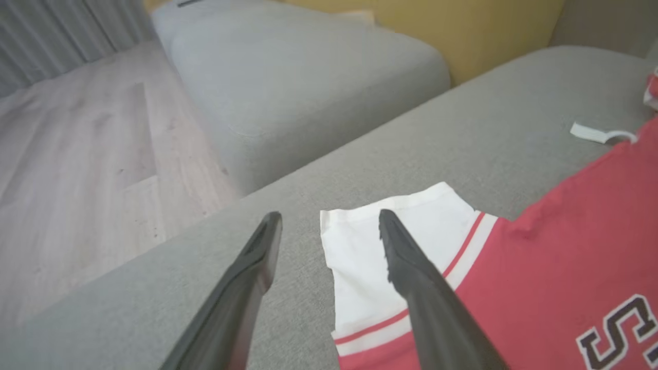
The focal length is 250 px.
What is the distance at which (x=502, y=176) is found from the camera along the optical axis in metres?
0.25

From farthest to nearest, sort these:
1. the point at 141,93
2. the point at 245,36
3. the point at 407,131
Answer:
the point at 141,93, the point at 245,36, the point at 407,131

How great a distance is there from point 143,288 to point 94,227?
2.830ft

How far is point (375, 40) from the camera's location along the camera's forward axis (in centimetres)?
63.0

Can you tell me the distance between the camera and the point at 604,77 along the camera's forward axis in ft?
1.17

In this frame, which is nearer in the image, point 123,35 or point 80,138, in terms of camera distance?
point 80,138

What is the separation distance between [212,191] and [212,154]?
21.6cm

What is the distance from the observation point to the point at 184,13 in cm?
127.3

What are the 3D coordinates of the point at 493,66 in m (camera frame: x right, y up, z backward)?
(0.400, 0.316, -0.593)

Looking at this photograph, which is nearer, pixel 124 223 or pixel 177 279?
pixel 177 279

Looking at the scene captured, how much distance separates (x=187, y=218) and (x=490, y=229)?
2.770 feet

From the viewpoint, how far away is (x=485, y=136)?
0.30 meters

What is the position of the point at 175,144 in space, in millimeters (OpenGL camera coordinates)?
(-694, 234, -1117)

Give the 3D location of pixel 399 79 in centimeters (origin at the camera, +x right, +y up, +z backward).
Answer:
(15.2, 25.3, -54.0)

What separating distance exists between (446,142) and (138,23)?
3572 millimetres

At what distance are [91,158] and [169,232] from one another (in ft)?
2.65

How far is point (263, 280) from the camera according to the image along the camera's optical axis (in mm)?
81

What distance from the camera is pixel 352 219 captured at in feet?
0.80

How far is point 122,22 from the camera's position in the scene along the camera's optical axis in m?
2.46

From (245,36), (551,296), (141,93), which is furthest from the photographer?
(141,93)

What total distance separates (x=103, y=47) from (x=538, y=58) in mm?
3664

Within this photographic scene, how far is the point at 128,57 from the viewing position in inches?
90.48

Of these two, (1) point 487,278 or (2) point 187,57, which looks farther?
(2) point 187,57
